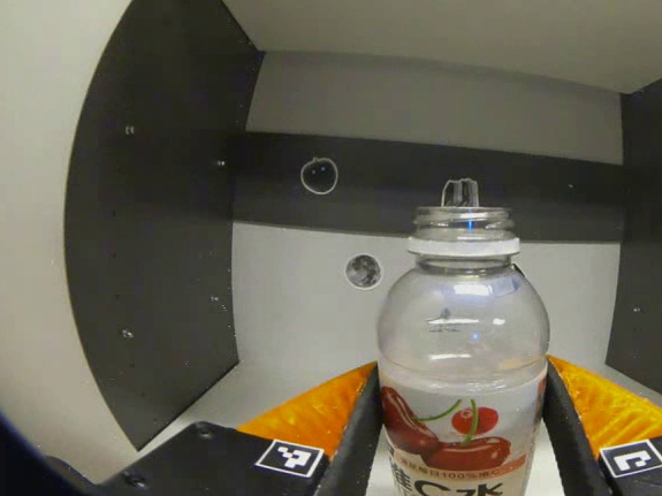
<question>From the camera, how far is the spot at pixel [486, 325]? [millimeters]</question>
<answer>104</answer>
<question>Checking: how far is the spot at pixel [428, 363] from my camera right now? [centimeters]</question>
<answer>10.9</answer>
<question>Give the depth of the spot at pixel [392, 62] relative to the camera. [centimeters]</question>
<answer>37.2</answer>
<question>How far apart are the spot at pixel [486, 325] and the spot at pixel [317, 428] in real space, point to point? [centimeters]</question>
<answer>6.8</answer>
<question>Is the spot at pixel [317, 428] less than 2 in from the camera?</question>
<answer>nope</answer>
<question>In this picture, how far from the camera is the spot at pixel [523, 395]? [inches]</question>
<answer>4.0</answer>
